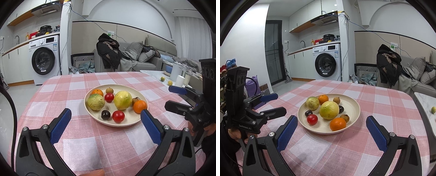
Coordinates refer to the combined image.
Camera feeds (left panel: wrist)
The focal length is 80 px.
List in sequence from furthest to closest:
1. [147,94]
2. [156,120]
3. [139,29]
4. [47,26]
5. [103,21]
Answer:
[139,29] → [103,21] → [47,26] → [147,94] → [156,120]

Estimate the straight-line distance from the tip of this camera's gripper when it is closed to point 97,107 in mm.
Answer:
81

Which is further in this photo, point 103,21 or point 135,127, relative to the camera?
point 103,21

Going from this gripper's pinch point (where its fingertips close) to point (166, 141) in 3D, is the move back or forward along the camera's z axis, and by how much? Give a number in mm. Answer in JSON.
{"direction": "back", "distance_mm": 92}

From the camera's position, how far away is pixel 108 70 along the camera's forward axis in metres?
1.159

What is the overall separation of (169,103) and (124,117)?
4.54 inches

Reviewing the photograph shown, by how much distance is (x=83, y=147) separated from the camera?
13.0 cm

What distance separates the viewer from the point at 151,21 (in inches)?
67.71

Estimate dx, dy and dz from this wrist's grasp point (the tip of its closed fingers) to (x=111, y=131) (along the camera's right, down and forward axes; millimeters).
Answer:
(13, 75, 44)

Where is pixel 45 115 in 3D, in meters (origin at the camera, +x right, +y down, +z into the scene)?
(-0.180, 0.091, 0.186)

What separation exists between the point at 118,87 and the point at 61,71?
1.250 metres

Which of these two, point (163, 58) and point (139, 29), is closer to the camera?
point (163, 58)

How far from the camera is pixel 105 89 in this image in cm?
32.1

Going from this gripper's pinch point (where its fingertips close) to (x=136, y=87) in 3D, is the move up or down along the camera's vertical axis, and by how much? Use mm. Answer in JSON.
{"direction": "up", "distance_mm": 24}

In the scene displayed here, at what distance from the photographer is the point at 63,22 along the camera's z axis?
941mm

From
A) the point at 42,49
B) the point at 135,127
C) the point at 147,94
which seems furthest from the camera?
the point at 42,49

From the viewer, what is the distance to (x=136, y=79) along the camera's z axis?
45.5 cm

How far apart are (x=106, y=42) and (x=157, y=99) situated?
1108mm

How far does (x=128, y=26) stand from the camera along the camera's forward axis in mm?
1687

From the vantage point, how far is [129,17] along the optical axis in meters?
1.589

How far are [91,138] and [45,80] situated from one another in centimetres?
149.1

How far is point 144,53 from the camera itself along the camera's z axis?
1453mm

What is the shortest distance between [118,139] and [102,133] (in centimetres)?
3.9

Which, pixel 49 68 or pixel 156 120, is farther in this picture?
pixel 49 68

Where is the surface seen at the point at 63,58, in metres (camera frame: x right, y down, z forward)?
(-0.701, -0.447, 1.190)

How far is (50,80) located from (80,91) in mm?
232

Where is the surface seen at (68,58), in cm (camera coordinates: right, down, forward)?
(-66.0, -46.1, 129.9)
